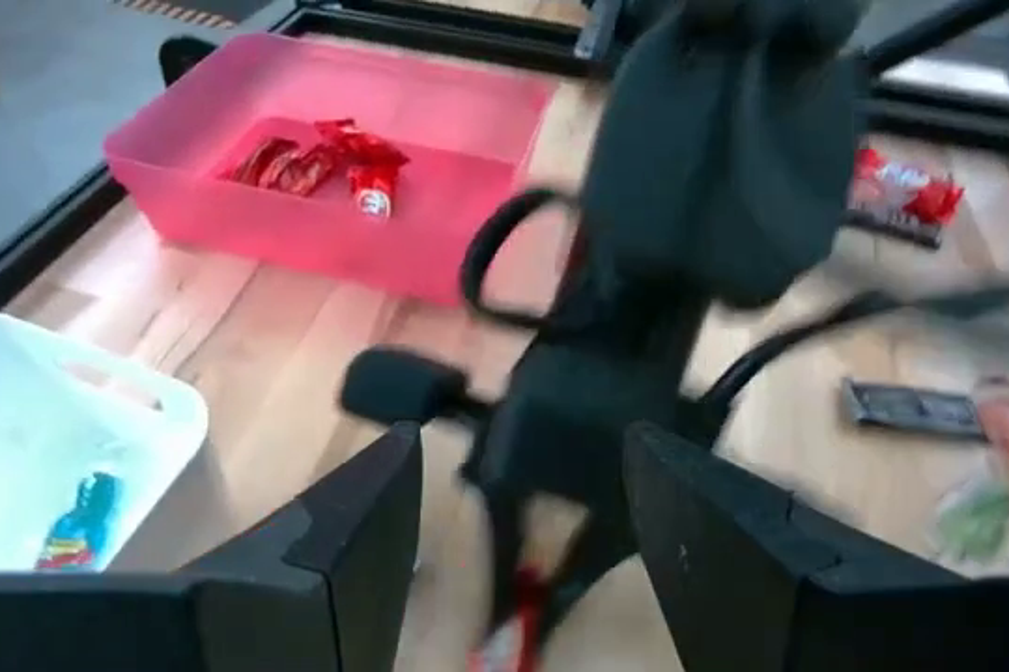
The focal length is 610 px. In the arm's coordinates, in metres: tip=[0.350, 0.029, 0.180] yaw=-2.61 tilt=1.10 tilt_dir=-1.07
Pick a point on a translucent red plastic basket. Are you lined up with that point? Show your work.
Translucent red plastic basket: at (458, 112)
Going straight down, the gripper lands: below the image
Gap right in the image ≈ -0.015 m
Gap up in the image ≈ 0.389 m
Image right, in the arm's axes = (cos(yaw), sin(yaw)) = (cos(-2.61), sin(-2.61)) = (-0.862, -0.507)
Image up, in the arm's axes = (-sin(yaw), cos(yaw)) = (0.507, -0.862)
Move = gap right * image right + gap up * image up = -0.015 * (-0.862, -0.507) + 0.389 * (0.507, -0.862) = (0.210, -0.328) m
Target = tip + move = (0.350, 0.029) + (0.210, -0.328) = (0.560, -0.299) m
Length of the move = sqrt(0.210^2 + (-0.328)^2) = 0.389 m
Lined up (within 0.02 m)? 0.389 >= 0.02, so no
